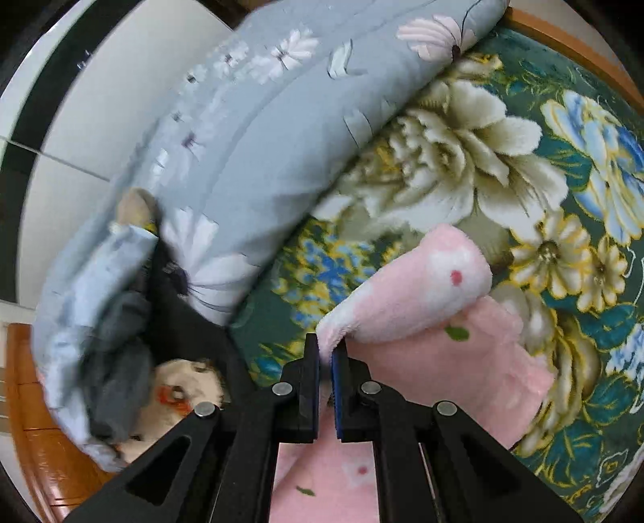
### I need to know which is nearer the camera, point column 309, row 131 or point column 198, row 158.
point column 309, row 131

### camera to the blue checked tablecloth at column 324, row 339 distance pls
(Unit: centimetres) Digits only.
blue checked tablecloth not found

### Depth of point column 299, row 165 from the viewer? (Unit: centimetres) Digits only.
21.9

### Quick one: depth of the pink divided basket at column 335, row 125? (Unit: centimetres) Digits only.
not in frame

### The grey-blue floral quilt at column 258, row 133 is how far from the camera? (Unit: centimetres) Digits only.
23.9

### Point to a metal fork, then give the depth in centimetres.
no metal fork in view

